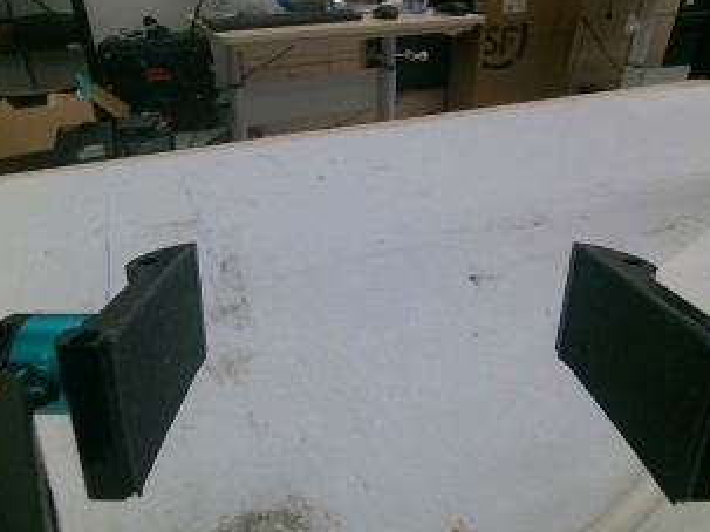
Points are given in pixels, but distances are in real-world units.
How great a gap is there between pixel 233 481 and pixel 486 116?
17.19 inches

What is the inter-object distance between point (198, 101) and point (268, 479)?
2715mm

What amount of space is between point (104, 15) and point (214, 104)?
78.3 centimetres

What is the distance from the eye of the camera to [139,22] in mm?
2716

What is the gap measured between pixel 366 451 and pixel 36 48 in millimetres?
3070

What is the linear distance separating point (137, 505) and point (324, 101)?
1950 mm

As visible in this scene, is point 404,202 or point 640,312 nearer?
point 640,312

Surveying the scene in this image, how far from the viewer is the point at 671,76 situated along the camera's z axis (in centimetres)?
217.4

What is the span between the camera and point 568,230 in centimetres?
29.8

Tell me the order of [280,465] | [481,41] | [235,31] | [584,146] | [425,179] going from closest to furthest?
1. [280,465]
2. [425,179]
3. [584,146]
4. [235,31]
5. [481,41]

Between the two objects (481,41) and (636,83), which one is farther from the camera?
(481,41)

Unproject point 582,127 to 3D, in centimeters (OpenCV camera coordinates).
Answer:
(20.5, -12.5, 46.7)

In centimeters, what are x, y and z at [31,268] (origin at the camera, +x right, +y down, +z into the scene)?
(-17.5, 0.1, 26.7)

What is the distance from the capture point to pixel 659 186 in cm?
35.3

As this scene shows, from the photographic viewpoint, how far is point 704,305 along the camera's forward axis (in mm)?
186

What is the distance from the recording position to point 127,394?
7.0 centimetres

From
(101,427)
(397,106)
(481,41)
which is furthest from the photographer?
(397,106)

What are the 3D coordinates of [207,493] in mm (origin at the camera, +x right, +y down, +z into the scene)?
(-46, 71, 156)

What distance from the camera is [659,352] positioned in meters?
0.078

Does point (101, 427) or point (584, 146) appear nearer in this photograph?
point (101, 427)

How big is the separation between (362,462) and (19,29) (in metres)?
3.092

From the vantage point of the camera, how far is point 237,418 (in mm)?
181

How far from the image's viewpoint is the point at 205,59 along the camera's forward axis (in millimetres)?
2509
